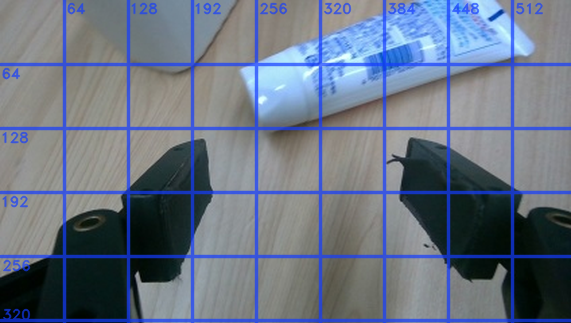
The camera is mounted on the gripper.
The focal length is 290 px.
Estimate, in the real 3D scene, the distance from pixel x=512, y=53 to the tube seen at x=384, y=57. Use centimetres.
Approx. 7.7cm.
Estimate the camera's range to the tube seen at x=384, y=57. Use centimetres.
Approx. 15.3cm.
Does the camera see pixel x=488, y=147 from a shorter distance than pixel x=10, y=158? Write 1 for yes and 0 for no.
1
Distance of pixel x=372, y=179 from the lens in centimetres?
Approx. 15.9cm.
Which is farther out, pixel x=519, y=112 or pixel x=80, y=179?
Pixel x=80, y=179.
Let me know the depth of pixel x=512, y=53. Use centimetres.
Approx. 16.3cm.
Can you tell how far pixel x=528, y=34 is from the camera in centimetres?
Approx. 17.3cm.
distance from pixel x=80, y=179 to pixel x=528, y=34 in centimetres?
Approx. 28.9cm.
